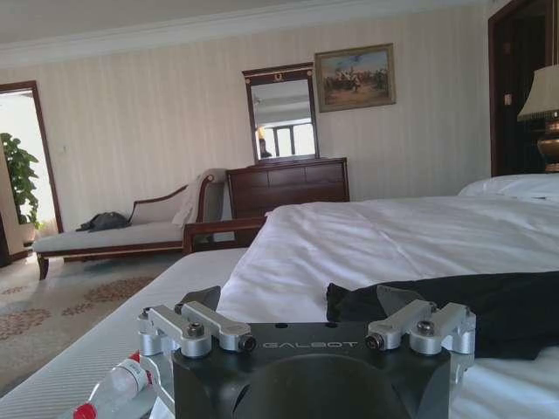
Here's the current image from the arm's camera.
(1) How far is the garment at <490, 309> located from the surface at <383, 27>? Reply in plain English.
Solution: They're about 3.80 meters apart.
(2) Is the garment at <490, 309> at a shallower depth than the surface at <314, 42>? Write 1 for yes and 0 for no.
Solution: 1
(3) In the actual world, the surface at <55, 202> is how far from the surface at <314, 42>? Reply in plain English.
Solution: approx 3.45 meters
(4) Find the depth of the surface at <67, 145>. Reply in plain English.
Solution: 3.90 meters.
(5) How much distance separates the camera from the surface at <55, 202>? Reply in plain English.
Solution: 3.99 meters.
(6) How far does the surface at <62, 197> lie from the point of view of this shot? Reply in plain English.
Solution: It's 3.98 meters away.
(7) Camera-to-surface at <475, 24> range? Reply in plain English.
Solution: The depth is 3.48 meters.
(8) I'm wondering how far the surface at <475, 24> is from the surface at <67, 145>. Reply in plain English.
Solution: Estimated: 4.59 meters.
